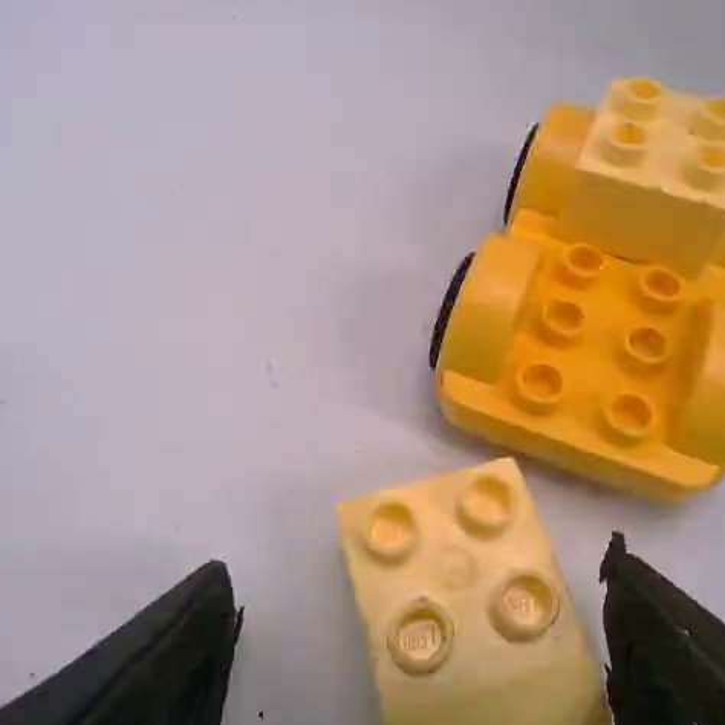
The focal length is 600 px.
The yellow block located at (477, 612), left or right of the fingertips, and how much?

0.9 centimeters right or so.

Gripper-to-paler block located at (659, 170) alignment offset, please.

4.7 centimeters right and 5.7 centimeters up.

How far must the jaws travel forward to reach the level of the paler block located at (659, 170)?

Looks like 5.1 centimeters.

